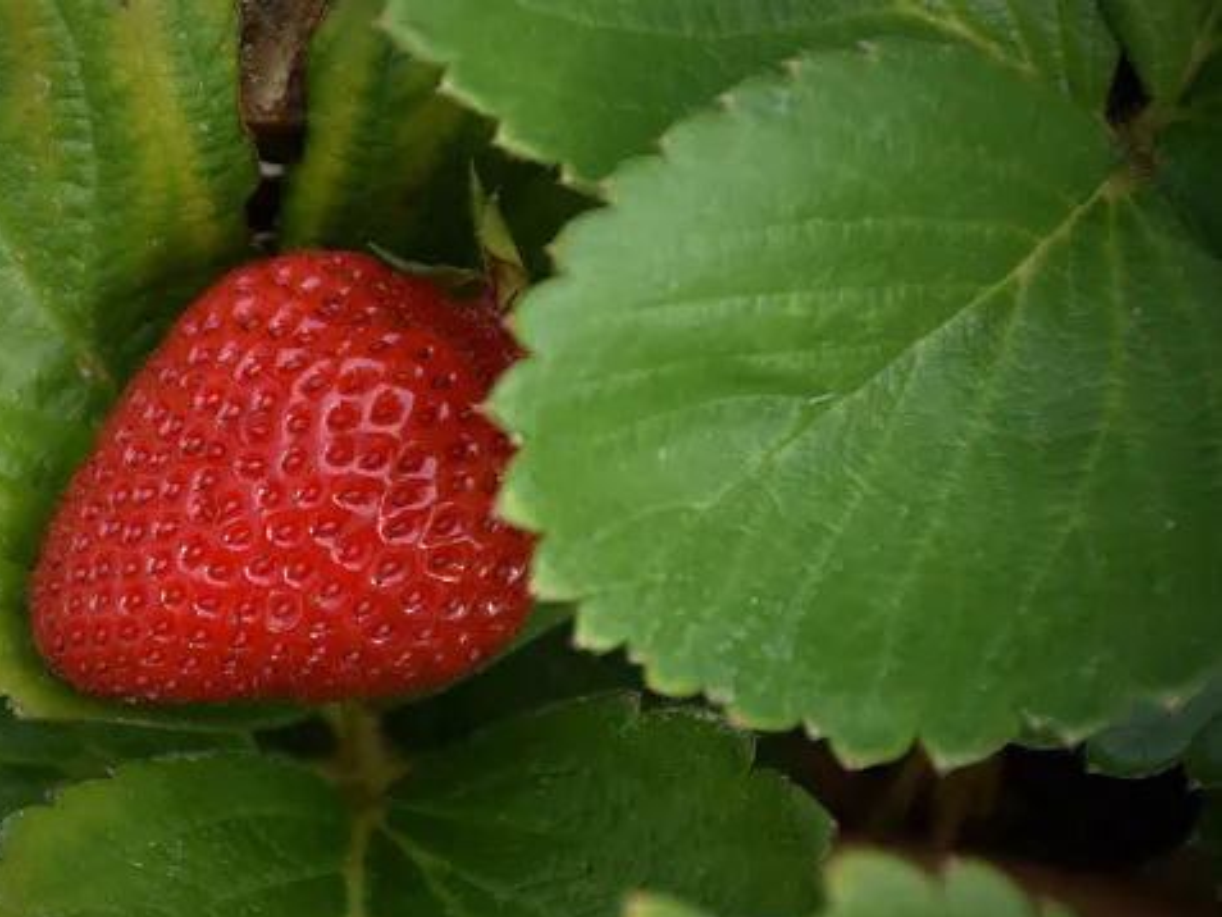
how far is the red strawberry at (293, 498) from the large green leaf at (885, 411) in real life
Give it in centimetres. Around 4.0 cm.
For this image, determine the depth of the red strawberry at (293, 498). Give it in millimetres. Somewhere near 182 mm.
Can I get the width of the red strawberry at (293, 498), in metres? It's about 0.038 m across.
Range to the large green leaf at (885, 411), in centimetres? 17.8 cm.
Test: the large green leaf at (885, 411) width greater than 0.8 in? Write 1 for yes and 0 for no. 1
